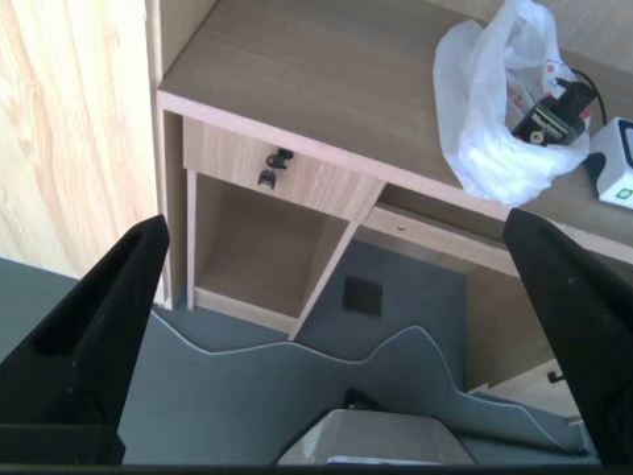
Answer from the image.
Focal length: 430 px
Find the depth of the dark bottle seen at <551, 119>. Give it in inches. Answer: about 22.3 inches
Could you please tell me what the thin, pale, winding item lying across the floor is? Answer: A cable or cord
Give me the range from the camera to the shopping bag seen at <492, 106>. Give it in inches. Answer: about 21.4 inches
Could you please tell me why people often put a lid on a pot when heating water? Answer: A lid keeps the heat in, so the water boils faster.
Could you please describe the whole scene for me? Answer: The view looks down past two black gripper fingers at a wooden desk with a drawer and an open compartment beneath it. A white plastic bag with a dark bottle in it sits on the desktop, next to a small white device. A pale cable runs across the grey floor below.
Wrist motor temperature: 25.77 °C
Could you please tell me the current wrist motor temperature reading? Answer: 25.77 °C
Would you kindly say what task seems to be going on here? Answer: Unclear; the gripper is open and holding nothing
